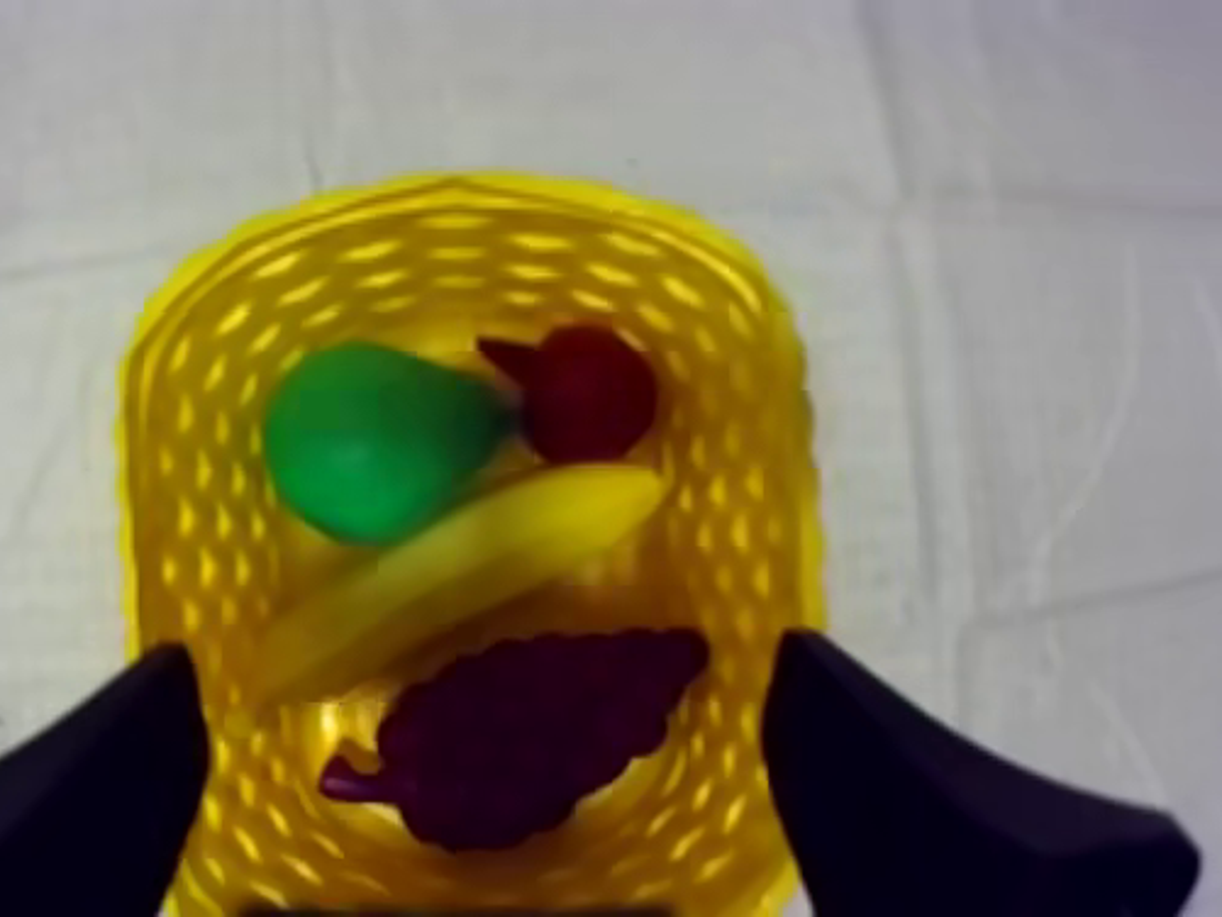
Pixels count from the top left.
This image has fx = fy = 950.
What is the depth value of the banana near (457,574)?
The banana near (457,574) sits about 29.8 cm away.
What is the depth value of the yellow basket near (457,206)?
The yellow basket near (457,206) sits about 25.0 cm away.
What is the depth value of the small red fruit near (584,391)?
The small red fruit near (584,391) sits about 30.1 cm away.
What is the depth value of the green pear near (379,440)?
The green pear near (379,440) sits about 27.9 cm away.
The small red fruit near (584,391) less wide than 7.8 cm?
Yes.
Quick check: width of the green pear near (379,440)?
6.8 cm
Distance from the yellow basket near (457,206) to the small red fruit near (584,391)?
My estimate is 7.8 cm.
